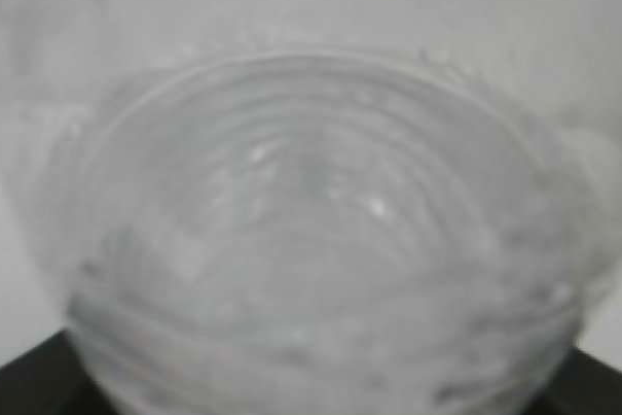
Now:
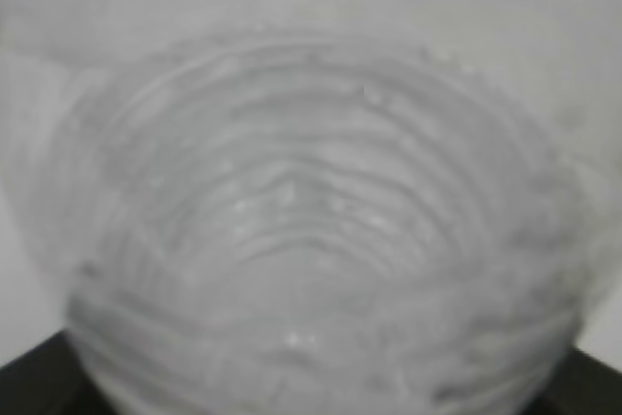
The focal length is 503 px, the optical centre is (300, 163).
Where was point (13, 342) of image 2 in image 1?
out of view
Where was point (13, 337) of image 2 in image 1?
out of view
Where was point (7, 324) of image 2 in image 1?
out of view
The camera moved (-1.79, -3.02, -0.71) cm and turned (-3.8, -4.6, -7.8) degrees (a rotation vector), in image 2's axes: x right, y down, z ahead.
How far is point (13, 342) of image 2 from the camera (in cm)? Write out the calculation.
Match in image 1: out of view, so can't triangulate
Estimated depth ≈ 26.7 cm
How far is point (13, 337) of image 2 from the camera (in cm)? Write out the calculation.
Match in image 1: out of view, so can't triangulate
Estimated depth ≈ 26.9 cm
